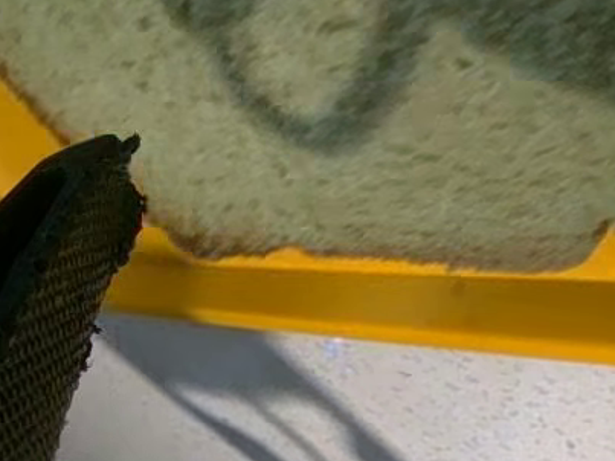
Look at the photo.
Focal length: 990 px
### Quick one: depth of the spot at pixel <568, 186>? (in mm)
From the viewpoint of this photo, the spot at pixel <568, 186> is 116 mm away.

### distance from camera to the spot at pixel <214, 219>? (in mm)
The camera is separated from the spot at pixel <214, 219> by 174 mm.

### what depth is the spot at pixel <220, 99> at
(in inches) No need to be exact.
Looking through the camera, the spot at pixel <220, 99> is about 6 in away.

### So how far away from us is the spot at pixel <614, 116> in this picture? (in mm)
Along the camera's viewing axis, the spot at pixel <614, 116> is 105 mm out.

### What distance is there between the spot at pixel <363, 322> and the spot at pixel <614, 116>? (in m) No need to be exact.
The actual distance between the spot at pixel <363, 322> and the spot at pixel <614, 116> is close to 0.13 m.

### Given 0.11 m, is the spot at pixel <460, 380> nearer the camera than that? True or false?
False

